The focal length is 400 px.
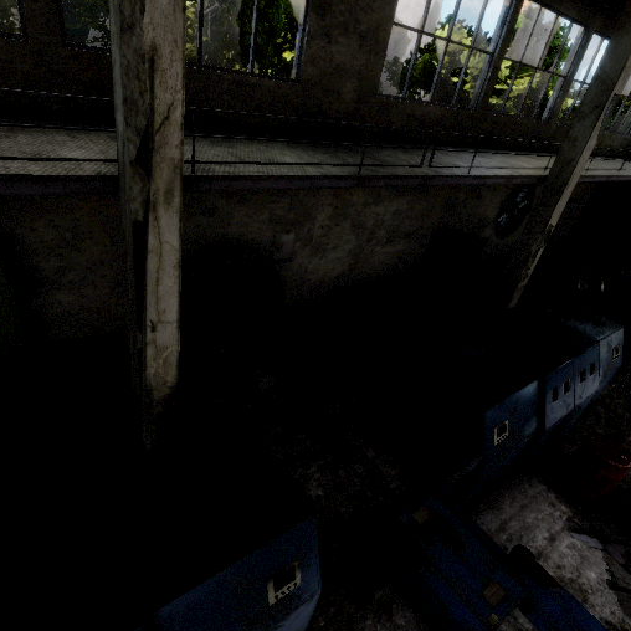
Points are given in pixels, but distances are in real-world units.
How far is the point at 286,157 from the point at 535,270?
8951mm

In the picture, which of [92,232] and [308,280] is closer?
[92,232]

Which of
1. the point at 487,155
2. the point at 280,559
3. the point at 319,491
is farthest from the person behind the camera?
the point at 487,155

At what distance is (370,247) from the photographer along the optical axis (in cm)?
1061

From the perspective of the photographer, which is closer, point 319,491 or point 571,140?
point 319,491

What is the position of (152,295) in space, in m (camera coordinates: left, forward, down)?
(1.72, 4.12, -0.24)

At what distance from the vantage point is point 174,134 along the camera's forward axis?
3.37 m

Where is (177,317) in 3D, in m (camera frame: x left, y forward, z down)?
(1.57, 4.46, 0.00)

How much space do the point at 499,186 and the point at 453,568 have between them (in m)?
12.2

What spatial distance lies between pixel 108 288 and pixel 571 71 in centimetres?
1425

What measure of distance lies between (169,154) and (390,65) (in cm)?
2288

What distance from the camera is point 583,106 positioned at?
26.5 feet

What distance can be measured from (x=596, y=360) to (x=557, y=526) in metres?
2.95

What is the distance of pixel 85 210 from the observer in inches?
235

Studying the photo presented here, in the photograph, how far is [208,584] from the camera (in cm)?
320

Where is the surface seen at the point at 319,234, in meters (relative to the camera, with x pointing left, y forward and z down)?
(-0.09, 9.23, -1.97)

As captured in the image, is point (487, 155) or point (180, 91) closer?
point (180, 91)

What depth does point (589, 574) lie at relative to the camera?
227 inches

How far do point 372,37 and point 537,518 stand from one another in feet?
28.5

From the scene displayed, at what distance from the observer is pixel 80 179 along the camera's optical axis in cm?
356

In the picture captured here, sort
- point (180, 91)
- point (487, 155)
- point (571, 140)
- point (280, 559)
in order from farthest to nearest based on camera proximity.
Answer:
point (487, 155) → point (571, 140) → point (280, 559) → point (180, 91)

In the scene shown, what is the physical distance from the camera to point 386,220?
1039 centimetres

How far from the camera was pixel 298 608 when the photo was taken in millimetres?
3839
